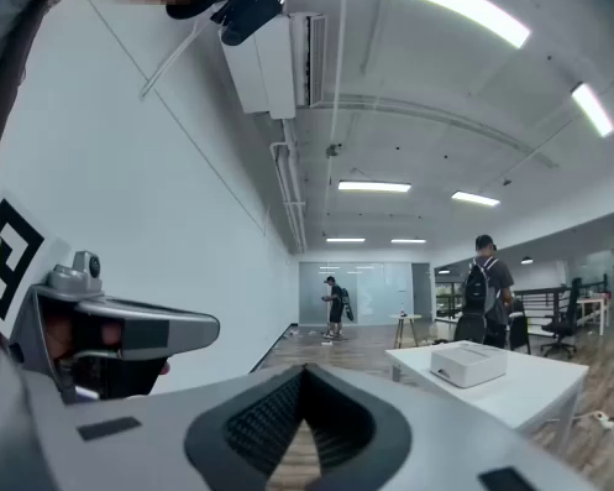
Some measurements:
<question>How much further from the camera does the surface at x=277, y=192 appear to be than the box near x=470, y=362? Answer in m. Roughly is fine.</question>
<answer>approx. 3.8 m</answer>
<question>What depth would a depth sensor at the camera report for the surface at x=470, y=233? Answer in m. Roughly is fine.</question>
<answer>approx. 4.4 m</answer>
<question>How far do you reckon the surface at x=267, y=252 is from the box near x=470, y=362? Answer in m. Roughly is fine.</question>
<answer>approx. 3.1 m</answer>
<question>How far does the camera sit from the surface at x=267, y=252? Answer in m. Roughly is fine.</question>
<answer>approx. 3.3 m</answer>
<question>Which one is farther, camera-wise: the surface at x=203, y=183 or the surface at x=454, y=155?</question>
<answer>the surface at x=454, y=155</answer>
<question>Of the surface at x=402, y=277 and the surface at x=349, y=155, which one is farther from the camera?</question>
<answer>the surface at x=402, y=277</answer>
<question>I want to know how far the surface at x=203, y=183 is from the surface at x=277, y=192. Answer in m. Roughly is fine.</question>
<answer>approx. 3.0 m</answer>
